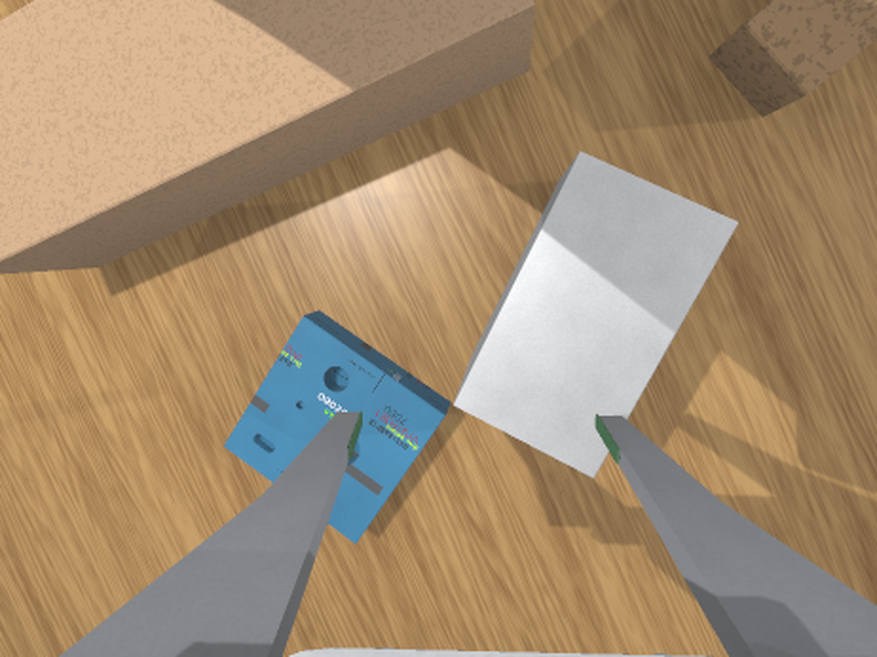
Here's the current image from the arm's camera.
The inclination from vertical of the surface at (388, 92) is 0°.
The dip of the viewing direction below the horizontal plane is 77°.
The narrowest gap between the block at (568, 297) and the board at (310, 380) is 26 mm.
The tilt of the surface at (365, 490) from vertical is 90°.
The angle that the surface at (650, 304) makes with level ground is 0°.
